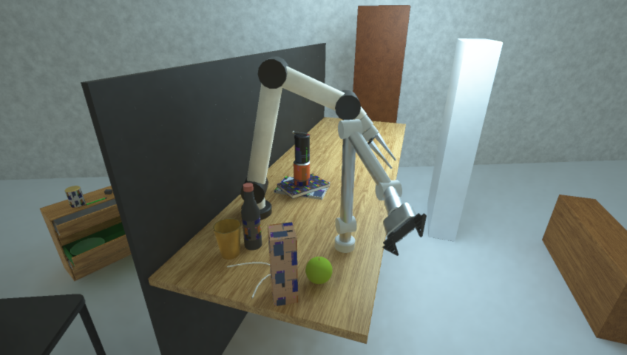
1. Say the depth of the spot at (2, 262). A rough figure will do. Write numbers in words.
Two hundred four centimetres
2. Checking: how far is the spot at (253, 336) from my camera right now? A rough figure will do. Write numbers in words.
One hundred fifty-eight centimetres
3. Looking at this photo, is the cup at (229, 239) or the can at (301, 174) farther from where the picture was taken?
The can
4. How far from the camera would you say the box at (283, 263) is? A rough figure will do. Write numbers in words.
Eighty-one centimetres
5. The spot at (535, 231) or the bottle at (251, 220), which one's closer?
The bottle at (251, 220)
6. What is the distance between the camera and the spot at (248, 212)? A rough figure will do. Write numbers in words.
One hundred two centimetres
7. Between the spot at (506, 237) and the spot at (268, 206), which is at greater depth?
The spot at (506, 237)
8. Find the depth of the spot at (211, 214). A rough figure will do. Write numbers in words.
One hundred twenty-four centimetres
